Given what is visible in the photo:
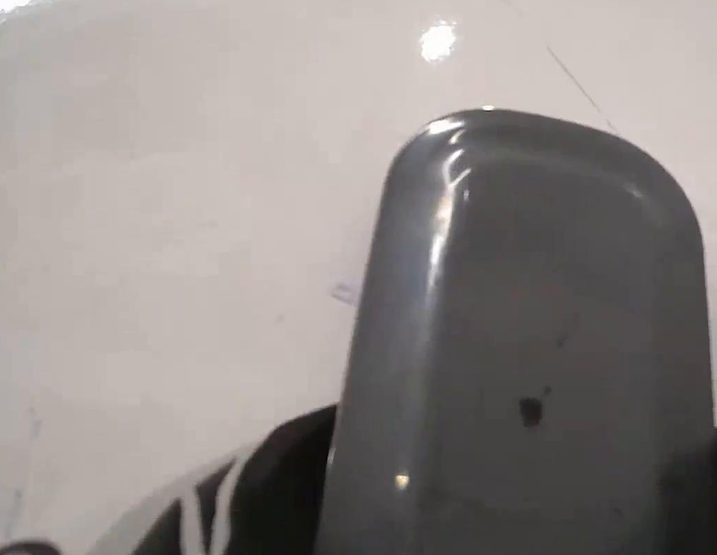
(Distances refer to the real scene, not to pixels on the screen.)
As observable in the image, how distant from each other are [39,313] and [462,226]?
74 millimetres

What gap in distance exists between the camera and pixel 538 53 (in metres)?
0.15

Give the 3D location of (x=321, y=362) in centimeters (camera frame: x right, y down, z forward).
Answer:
(-0.7, 1.5, 11.9)

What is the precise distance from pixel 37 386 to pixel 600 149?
0.327 feet

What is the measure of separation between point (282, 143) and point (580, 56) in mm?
73

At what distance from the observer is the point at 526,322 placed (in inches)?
3.72

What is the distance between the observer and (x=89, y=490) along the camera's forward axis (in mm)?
109

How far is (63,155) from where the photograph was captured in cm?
13.3

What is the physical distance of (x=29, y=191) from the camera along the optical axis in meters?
0.13

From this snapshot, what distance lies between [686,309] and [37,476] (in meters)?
0.10

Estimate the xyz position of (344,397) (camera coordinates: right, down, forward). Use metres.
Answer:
(-0.002, 0.017, 0.096)

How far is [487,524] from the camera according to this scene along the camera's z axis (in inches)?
3.41

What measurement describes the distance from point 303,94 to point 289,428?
0.233 feet

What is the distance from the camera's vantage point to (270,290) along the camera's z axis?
0.407 ft

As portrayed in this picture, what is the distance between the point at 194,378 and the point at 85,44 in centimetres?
7.6

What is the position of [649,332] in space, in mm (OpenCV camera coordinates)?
(43, 8, 96)

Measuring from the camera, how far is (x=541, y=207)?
100 millimetres

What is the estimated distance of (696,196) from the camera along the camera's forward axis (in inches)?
5.40
